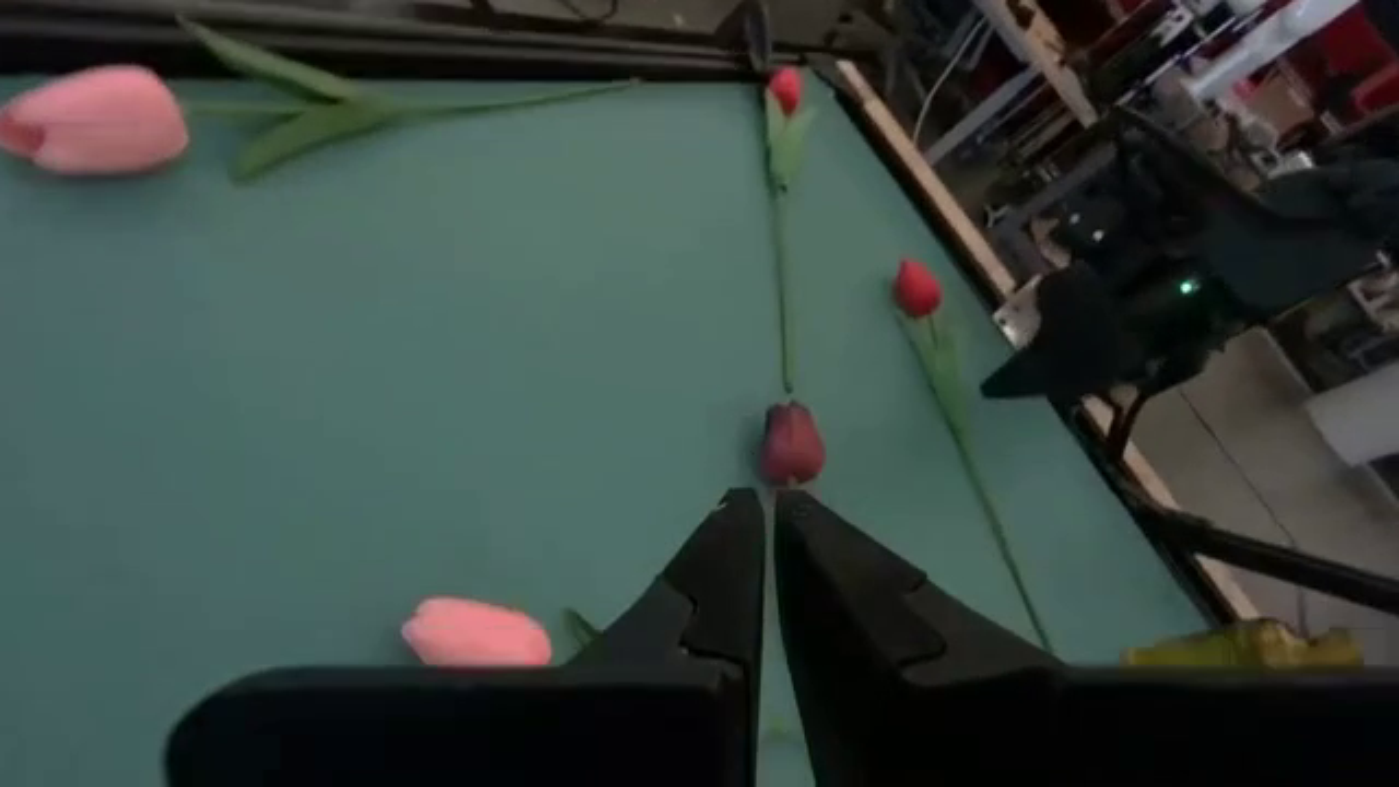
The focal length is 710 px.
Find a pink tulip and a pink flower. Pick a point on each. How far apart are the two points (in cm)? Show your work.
Pink tulip: pixel (95, 123), depth ≈ 23.0 cm
Pink flower: pixel (464, 632), depth ≈ 22.1 cm
Gap in the image plane ≈ 20.6 cm
Depth gap = 23.0 − 22.1 = 0.9 cm
Straight-line distance = √(gap in the image plane² + depth gap²) = √(20.6² + 0.9²) = 20.6 cm
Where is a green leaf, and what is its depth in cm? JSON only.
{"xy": [298, 77], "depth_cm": 29.3}
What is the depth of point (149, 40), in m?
0.265
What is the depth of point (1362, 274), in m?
0.320
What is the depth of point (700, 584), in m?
0.073
